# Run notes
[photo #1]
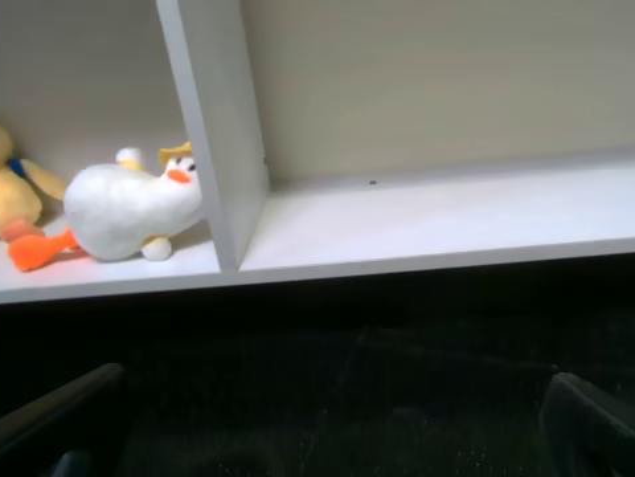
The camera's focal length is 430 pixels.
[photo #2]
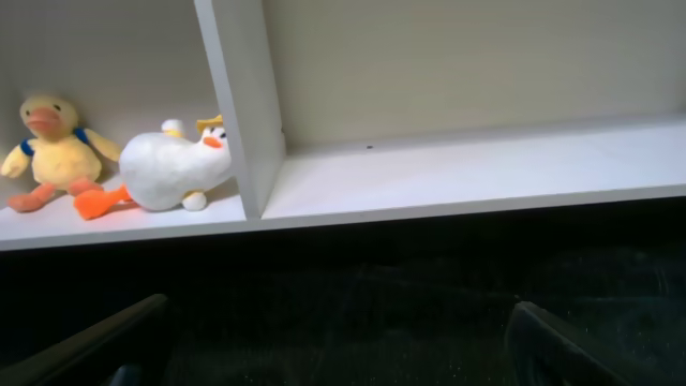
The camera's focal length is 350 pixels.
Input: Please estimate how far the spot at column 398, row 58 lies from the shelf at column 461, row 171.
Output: Straight line: 16.8 cm.
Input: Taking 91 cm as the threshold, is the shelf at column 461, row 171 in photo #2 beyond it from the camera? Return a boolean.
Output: False
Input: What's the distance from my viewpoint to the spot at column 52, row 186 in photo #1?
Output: Somewhere near 44.4 cm.
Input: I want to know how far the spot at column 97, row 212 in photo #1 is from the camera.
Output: Looks like 32.8 cm.
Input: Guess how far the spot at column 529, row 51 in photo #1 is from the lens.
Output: It's 41.7 cm away.
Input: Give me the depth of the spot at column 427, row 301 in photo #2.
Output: It's roughly 32.2 cm from the lens.
